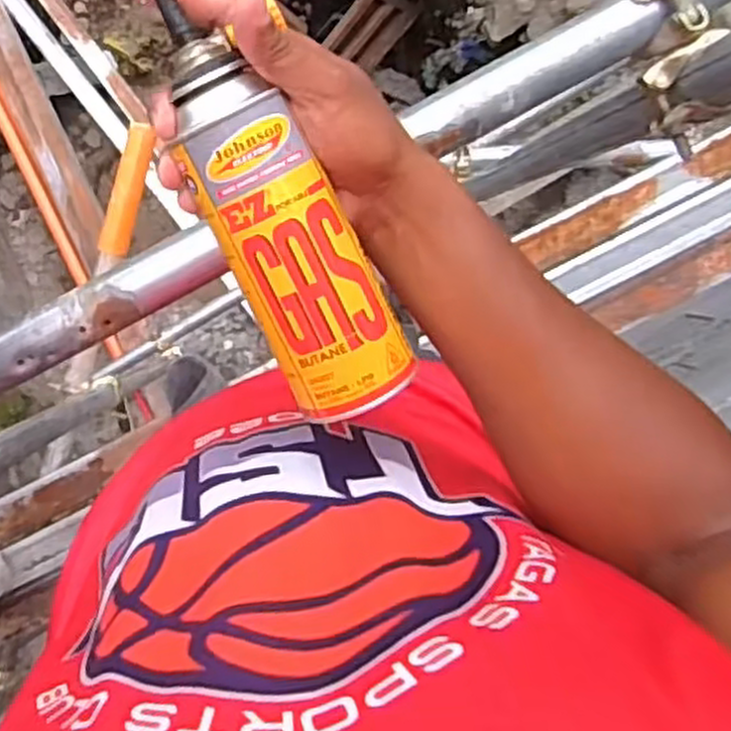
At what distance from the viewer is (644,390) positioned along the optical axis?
0.426m

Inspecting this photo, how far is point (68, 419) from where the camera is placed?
1164mm

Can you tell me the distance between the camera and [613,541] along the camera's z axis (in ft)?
1.411

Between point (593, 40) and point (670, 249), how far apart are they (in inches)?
41.31

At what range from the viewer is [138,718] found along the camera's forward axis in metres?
0.260

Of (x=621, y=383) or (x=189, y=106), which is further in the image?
(x=621, y=383)

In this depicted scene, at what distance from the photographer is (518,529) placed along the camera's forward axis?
0.375m

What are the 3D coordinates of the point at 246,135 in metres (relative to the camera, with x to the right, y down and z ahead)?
(-0.056, -0.108, 0.355)

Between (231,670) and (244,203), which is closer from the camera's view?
(231,670)

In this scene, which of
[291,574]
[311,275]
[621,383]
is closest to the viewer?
[291,574]

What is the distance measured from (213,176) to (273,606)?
0.614 feet

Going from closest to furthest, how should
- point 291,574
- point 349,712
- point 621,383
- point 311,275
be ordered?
point 349,712, point 291,574, point 311,275, point 621,383

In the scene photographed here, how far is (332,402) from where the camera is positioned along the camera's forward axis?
398 mm

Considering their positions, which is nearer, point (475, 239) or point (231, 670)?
point (231, 670)

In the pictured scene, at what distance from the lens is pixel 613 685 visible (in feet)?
0.847

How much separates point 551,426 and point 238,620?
0.626 feet

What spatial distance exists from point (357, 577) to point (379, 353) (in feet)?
0.366

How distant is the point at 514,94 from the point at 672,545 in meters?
0.337

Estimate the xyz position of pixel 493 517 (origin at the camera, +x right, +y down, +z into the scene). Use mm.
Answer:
(53, 65, 394)

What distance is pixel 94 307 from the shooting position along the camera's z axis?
58.3 cm

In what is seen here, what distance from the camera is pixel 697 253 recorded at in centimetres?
154.5

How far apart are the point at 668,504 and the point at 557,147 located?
0.566 meters

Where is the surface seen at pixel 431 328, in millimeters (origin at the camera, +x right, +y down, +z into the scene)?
(31, -22, 433)
